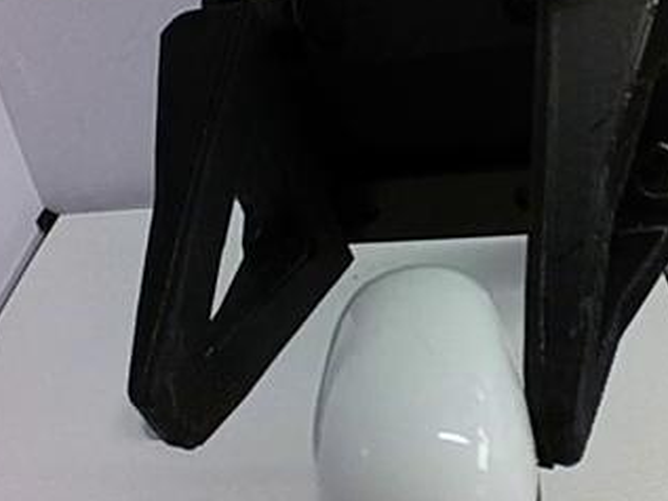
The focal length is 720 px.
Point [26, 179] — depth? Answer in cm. 89.7 cm.
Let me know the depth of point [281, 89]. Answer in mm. 147 mm.
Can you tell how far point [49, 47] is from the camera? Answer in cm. 79.5 cm.
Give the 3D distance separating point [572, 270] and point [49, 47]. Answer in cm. 83.7 cm.
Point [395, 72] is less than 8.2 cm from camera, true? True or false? False.
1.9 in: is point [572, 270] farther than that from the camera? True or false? True.
